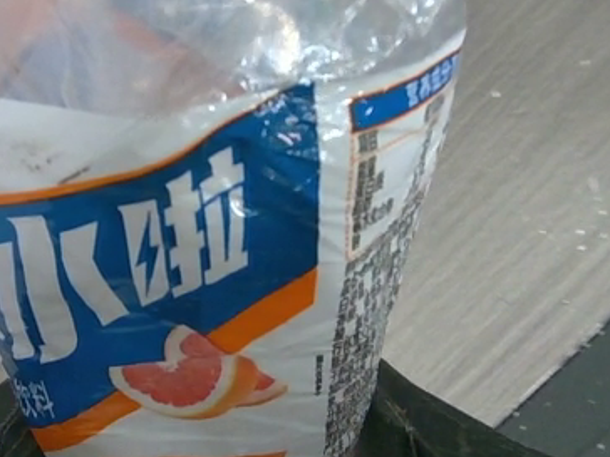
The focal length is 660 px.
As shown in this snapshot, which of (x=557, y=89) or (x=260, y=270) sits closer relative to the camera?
(x=260, y=270)

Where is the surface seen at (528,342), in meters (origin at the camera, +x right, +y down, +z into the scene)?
(0.118, 0.061, 0.363)

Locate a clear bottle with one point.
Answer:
(191, 277)

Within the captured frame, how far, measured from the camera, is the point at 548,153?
14.49 inches

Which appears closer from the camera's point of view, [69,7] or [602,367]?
[69,7]

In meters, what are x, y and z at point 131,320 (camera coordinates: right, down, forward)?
(-0.019, 0.010, 0.068)

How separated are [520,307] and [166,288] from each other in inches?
12.84

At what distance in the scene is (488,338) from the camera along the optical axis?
0.36 meters

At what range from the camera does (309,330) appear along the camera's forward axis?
0.07 metres

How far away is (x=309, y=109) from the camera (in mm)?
56

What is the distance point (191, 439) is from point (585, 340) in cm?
32.7

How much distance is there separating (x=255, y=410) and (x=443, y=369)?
0.964ft

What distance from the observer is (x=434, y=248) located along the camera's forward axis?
0.36 m

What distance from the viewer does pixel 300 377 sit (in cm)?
7.8

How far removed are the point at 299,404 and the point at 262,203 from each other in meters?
0.03

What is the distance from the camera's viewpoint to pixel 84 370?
0.07m

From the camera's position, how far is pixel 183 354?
0.07 meters

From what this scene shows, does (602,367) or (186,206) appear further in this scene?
(602,367)
